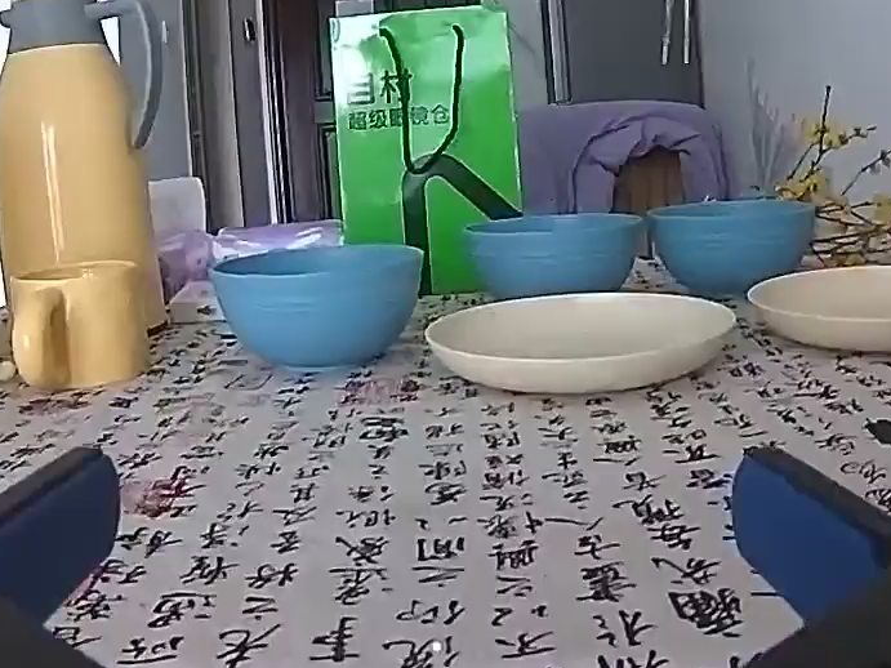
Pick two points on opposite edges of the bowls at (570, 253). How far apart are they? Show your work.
Actual size ≈ 13.7 cm
Edges: (471, 261), (642, 248)
Apparent size = √((642 - 471)² + (261 - 248)²) = 171 px
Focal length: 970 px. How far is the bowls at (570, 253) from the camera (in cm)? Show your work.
Distance = focal length × actual size / apparent size = 970 × 13.7 / 171 = 77.7 cm
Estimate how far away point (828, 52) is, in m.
2.217
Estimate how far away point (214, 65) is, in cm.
451.8
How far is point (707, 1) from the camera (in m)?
3.268
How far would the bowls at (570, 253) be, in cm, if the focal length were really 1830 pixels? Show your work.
Distance = focal length × actual size / apparent size = 1830 × 13.7 / 171 = 146.6 cm
